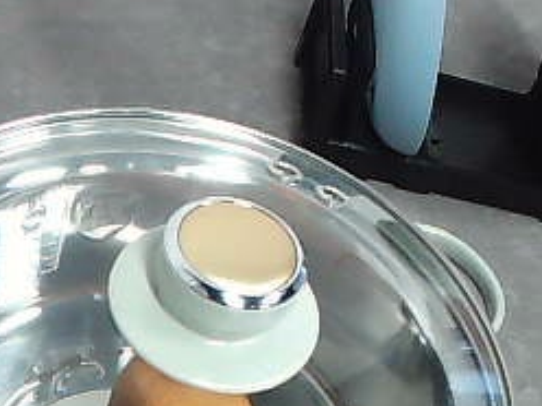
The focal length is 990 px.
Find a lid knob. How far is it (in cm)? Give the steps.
Position in the image: (213, 304)
Endpoints: (165, 225), (280, 381)
Size in the image = √((280 − 165)² + (381 − 225)²) = 194 px
Physical size ≈ 6.1 cm
Depth = focal length × physical size ÷ size in the image = 990 × 6.1 ÷ 194 = 31.1 cm
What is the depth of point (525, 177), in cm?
70.0
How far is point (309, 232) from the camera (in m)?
0.418
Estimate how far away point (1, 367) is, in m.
0.423
